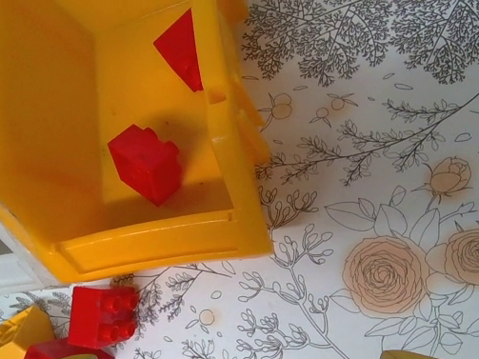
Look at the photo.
The red lego at x=147, y=164, as compared with the orange bin at x=72, y=71, is found further to the right in the image.
The way the orange bin at x=72, y=71 must go, vertically in the frame, to land at the red lego at x=147, y=164 is down.
